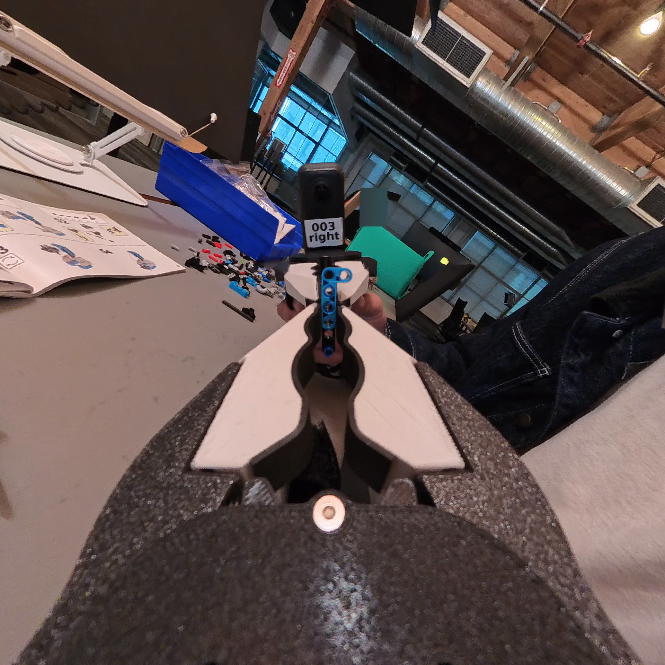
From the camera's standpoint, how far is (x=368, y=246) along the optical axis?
1.506 metres

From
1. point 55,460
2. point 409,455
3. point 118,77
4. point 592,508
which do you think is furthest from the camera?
point 118,77

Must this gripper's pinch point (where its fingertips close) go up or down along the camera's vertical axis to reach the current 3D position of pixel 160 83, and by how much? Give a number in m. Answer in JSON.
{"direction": "up", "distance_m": 0.329}

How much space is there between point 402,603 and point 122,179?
707 millimetres

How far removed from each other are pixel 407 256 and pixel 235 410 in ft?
4.983

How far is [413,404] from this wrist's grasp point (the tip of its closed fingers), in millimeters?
85

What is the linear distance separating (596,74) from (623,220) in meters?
1.475

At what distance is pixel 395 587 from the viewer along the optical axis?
1.69 inches

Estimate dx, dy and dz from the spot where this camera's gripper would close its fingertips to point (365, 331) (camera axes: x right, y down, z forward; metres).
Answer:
(0.013, 0.014, -0.042)

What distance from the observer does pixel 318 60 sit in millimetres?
4575

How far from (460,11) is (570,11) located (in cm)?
117.7

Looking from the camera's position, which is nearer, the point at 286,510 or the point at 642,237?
the point at 286,510

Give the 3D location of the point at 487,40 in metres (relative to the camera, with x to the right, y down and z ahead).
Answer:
(1.726, -3.261, 3.114)

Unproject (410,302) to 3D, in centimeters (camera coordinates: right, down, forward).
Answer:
(33.8, -12.8, 120.2)

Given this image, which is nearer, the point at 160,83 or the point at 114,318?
the point at 114,318

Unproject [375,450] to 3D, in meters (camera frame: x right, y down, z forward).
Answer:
(0.011, 0.029, 0.068)

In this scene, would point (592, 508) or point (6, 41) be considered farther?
point (6, 41)

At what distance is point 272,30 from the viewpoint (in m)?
4.559

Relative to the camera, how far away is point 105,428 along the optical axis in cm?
16.6

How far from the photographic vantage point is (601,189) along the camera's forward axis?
291.7 centimetres

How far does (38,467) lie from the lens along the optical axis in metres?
0.135

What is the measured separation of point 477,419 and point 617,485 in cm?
23.4

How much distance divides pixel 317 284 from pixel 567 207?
5.537 meters

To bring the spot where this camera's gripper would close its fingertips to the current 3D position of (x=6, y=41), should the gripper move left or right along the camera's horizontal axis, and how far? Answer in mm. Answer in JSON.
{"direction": "left", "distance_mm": 300}

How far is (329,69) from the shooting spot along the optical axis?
459.4 centimetres

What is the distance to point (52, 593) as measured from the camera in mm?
108

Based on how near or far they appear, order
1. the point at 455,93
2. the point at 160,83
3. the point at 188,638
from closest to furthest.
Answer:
the point at 188,638 → the point at 160,83 → the point at 455,93
